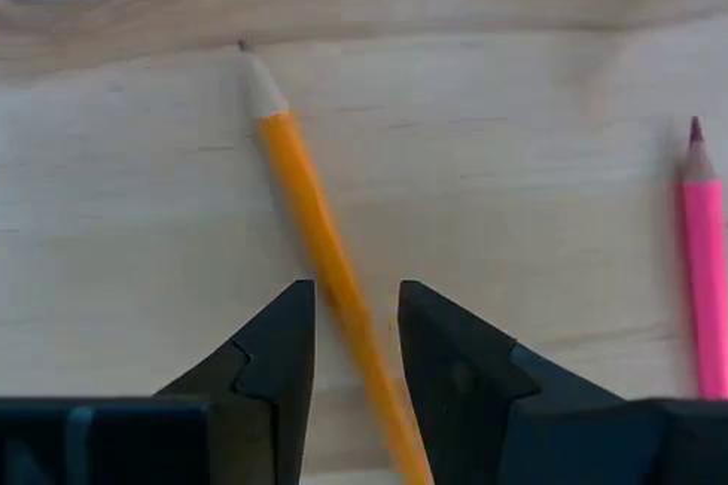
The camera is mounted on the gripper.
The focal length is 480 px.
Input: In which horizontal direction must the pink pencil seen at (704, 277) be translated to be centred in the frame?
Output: left
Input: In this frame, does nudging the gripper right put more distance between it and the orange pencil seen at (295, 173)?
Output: yes
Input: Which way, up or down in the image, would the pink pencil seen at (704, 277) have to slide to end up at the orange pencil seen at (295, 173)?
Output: up
